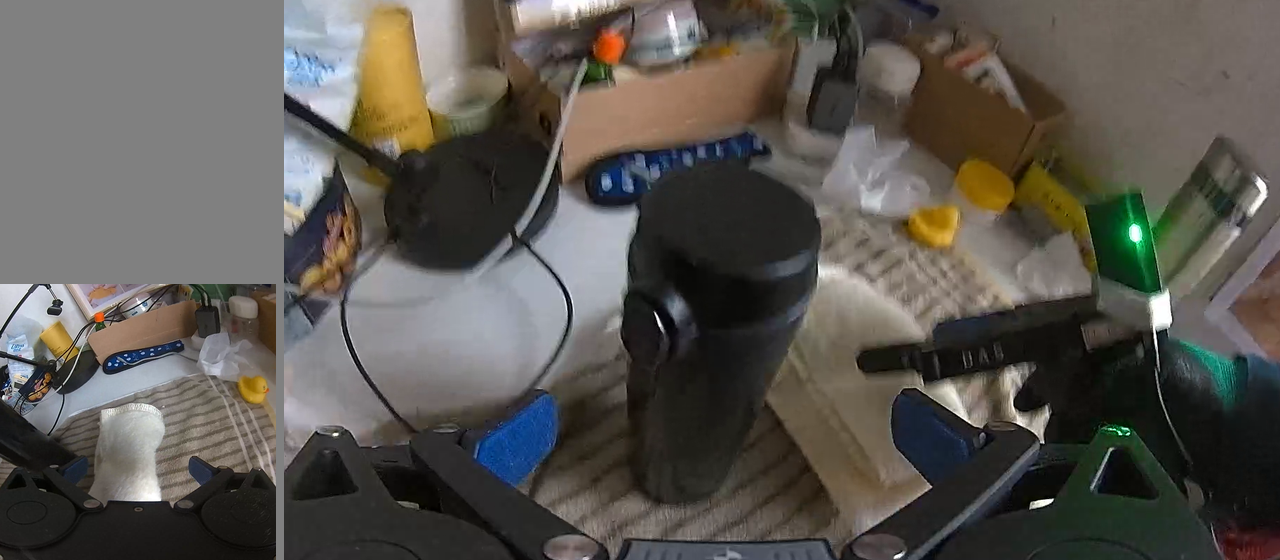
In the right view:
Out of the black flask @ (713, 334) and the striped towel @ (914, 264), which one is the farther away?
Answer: The striped towel
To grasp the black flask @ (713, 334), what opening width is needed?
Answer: 5.5 cm
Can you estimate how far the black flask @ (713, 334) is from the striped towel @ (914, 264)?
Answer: 34.6 cm
